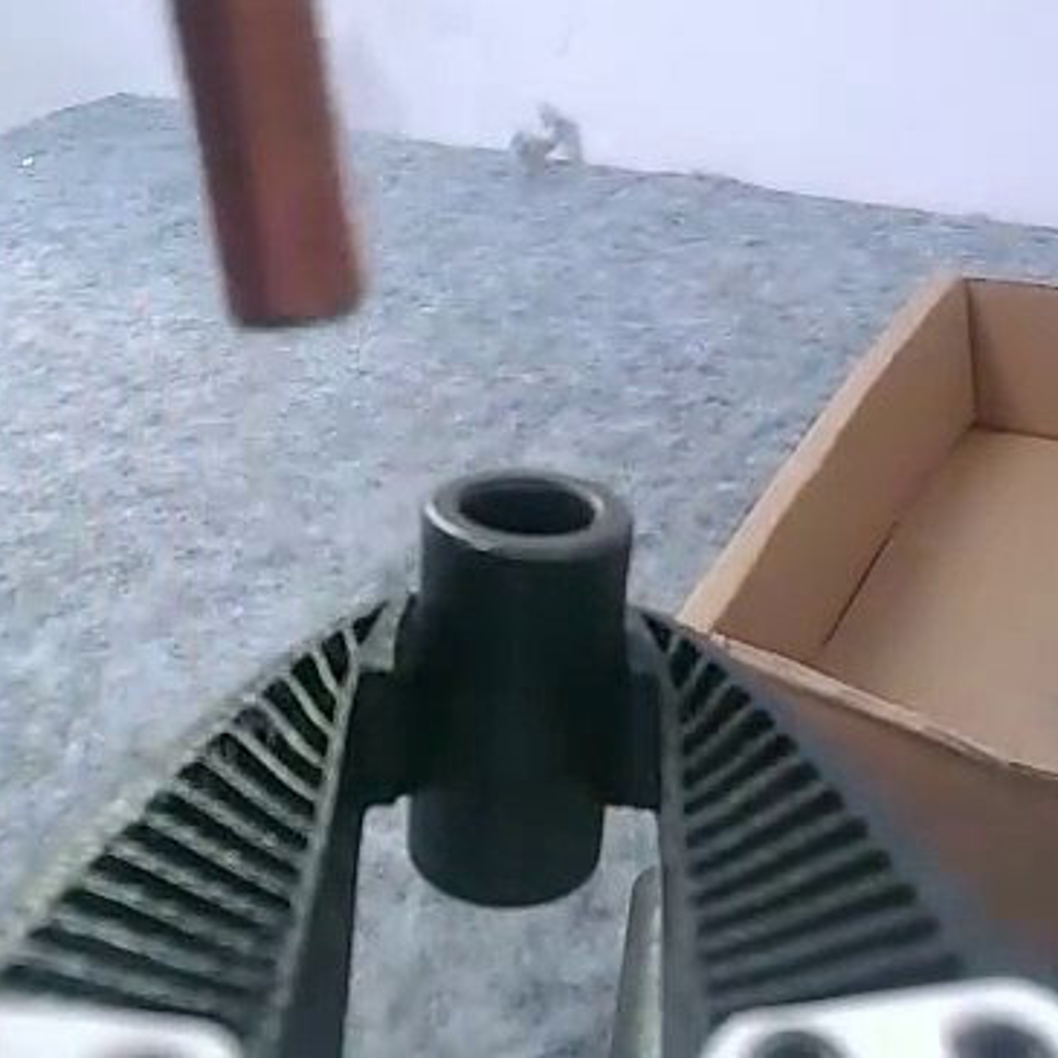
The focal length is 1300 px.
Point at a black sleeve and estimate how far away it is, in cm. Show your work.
Pixel: (517, 656)
Endpoints: (512, 906), (519, 468)
Size in the image = √((519 − 512)² + (906 − 468)²) = 438 px
Actual size ≈ 4.0 cm
Distance from the camera = focal length × actual size / size in the image = 1300 × 4.0 / 438 = 11.9 cm
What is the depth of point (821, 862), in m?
0.088
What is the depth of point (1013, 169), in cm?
44.3
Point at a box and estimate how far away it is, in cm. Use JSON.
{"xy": [888, 453], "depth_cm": 27.5}
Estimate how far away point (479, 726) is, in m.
0.114
